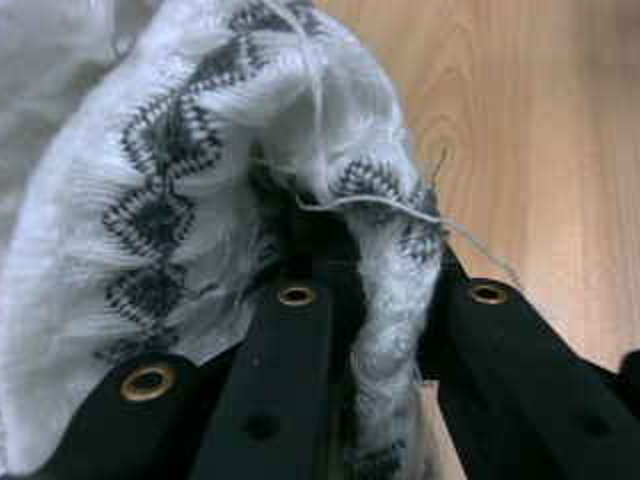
Operator: how far away is the white knitted cloth at (113, 201) from the camera in this shot
No need to be exact.
Robot: 0.07 metres
Operator: Distance between the surface at (607, 325) and the white knitted cloth at (113, 201) please
No need to be exact.
Robot: 0.14 metres
Operator: Tell me how far into the scene the surface at (605, 89) sits, measured from the camera. No need to be exact.
Robot: 0.19 metres
Operator: The surface at (607, 325) is it farther from camera than the surface at (587, 223)? True or false?
Robot: false
Operator: Give the depth of the surface at (253, 73) relative to the camera. No need to be exact.
Robot: 0.07 metres
Operator: Between the surface at (467, 245) and the surface at (311, 365), which is at greater depth?
Robot: the surface at (467, 245)
Operator: Tell me the distance from the camera to the surface at (579, 363). No need to be exact.
Robot: 0.06 metres
